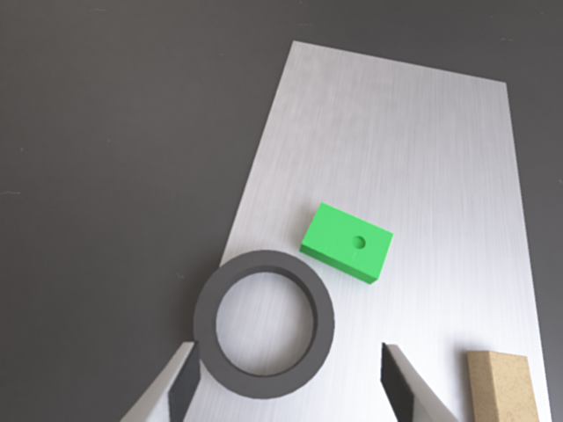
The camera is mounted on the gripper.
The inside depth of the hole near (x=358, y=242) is 0.6 cm.
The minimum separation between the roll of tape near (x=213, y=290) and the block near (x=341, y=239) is 1.3 cm.
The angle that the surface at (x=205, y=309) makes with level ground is 0°.
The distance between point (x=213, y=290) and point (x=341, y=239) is 10.8 cm.
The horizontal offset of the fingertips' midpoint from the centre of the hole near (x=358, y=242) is 10.7 cm.
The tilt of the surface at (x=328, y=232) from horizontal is 0°.
